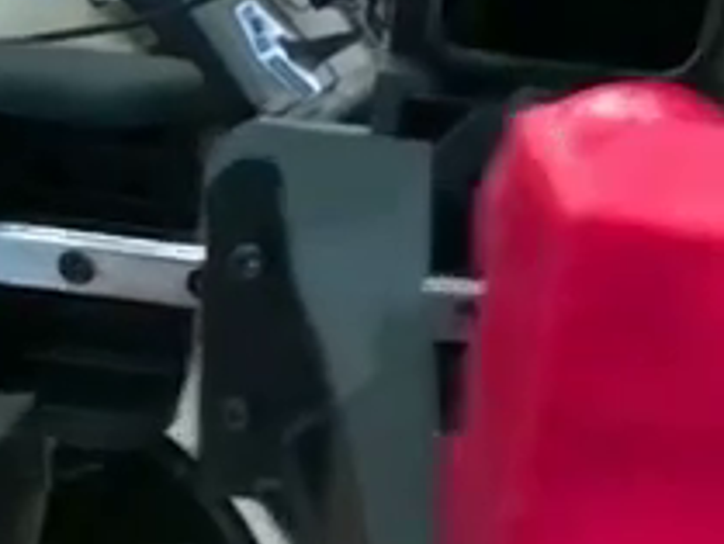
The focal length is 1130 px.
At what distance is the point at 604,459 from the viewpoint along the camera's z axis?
0.256 ft

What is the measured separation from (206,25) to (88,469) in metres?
0.55

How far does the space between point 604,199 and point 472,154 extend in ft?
0.33

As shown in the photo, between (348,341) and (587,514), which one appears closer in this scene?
(587,514)

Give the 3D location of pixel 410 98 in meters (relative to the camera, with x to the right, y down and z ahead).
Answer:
(0.008, -0.028, 0.181)

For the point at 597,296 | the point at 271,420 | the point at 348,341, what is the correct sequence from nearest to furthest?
the point at 597,296 → the point at 348,341 → the point at 271,420

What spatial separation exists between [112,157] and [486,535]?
0.347 ft

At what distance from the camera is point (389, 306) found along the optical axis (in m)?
0.14

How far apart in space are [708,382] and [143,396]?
0.415 feet

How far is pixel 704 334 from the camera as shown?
7.4 cm

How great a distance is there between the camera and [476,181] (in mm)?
171

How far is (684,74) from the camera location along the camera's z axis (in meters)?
0.18

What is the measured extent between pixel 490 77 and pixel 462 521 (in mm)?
109

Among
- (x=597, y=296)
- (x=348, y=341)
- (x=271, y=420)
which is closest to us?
(x=597, y=296)

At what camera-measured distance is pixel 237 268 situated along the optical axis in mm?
154

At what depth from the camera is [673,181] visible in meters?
0.07

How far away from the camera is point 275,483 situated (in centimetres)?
16.2

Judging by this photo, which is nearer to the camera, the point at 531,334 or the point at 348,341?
the point at 531,334

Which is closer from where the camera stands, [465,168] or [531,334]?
[531,334]

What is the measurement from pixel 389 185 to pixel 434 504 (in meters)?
0.05

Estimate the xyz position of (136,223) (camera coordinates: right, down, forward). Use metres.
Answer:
(-0.035, -0.008, 0.176)

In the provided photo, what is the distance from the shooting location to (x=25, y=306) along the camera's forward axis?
0.18 meters

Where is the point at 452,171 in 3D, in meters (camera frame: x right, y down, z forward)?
(0.014, -0.015, 0.171)
